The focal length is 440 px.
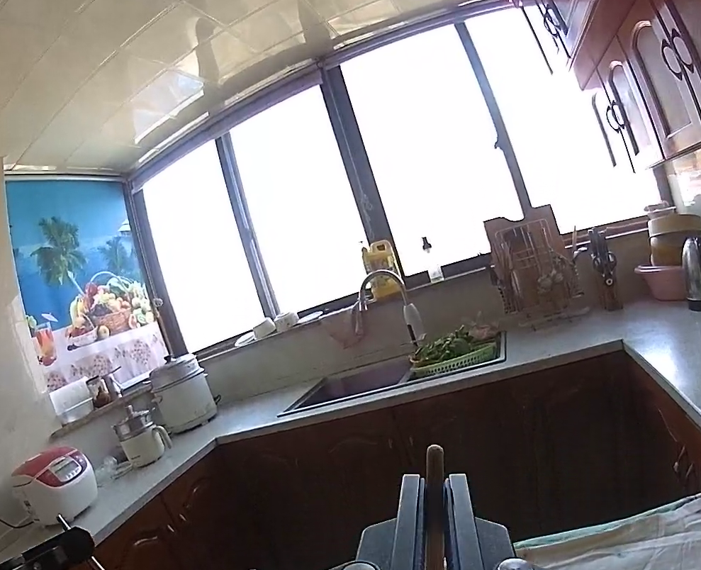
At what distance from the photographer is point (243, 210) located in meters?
2.235

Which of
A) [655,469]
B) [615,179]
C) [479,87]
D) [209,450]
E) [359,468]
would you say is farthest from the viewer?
[479,87]

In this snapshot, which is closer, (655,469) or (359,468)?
(655,469)

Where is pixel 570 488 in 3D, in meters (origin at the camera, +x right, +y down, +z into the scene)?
(0.665, 0.608, 1.106)

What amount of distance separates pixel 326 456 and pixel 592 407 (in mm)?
860

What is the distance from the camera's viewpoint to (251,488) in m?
1.491

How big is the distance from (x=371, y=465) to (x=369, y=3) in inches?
73.16

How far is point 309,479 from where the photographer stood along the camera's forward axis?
139.8cm

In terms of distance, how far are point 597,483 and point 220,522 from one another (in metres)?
1.300

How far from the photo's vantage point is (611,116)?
1289 mm

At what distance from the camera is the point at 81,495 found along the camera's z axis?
1.089m

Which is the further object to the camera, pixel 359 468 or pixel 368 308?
pixel 368 308

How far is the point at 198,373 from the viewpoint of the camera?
1.898 metres

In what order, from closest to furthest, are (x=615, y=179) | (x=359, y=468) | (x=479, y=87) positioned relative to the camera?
(x=359, y=468) → (x=615, y=179) → (x=479, y=87)

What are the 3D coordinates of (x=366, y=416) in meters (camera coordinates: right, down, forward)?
(0.044, 0.402, 1.301)

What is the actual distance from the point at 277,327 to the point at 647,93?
5.869 feet

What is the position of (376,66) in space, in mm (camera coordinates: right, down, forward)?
(81, -1083, 1960)

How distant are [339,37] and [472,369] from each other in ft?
5.483

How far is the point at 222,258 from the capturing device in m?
2.305

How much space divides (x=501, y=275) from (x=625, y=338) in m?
0.548

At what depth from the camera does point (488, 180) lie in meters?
1.829

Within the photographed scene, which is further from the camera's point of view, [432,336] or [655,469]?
[432,336]

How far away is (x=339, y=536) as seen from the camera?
1391 millimetres
